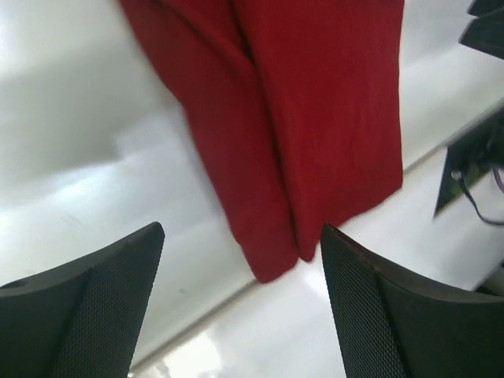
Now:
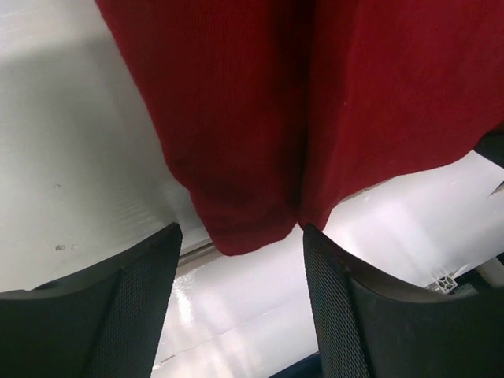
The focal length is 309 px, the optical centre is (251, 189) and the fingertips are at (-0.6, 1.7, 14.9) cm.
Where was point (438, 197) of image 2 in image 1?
[390, 227]
